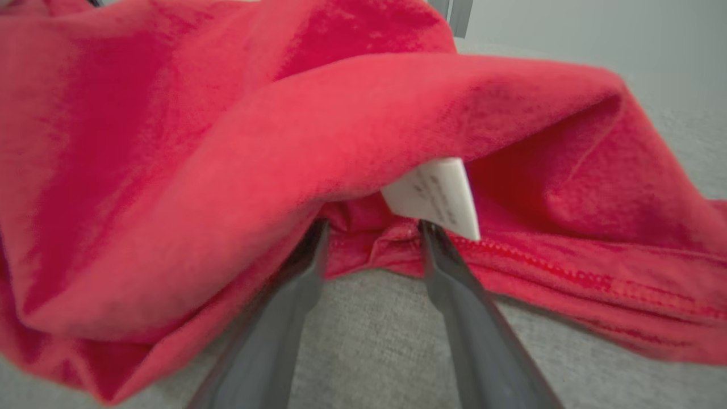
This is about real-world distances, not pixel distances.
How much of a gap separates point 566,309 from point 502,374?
0.059 meters

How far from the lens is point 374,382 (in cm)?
9.2

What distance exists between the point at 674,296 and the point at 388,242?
96 millimetres

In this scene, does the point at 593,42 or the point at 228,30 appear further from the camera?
the point at 593,42

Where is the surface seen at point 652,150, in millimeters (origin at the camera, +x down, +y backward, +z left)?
(-14, -73, -79)

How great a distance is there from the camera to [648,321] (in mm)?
90

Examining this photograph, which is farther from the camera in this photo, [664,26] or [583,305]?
[664,26]

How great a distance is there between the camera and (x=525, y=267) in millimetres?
99

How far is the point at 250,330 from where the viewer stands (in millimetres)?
65

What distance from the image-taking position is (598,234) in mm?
95

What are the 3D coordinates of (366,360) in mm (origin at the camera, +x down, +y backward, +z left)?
(54, -96, -2)

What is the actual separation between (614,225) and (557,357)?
0.160 feet

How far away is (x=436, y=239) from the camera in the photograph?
0.093m

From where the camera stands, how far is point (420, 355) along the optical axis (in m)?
0.096

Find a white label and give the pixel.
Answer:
(437, 196)

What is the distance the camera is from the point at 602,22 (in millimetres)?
406

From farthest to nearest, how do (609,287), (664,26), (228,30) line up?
1. (664,26)
2. (228,30)
3. (609,287)
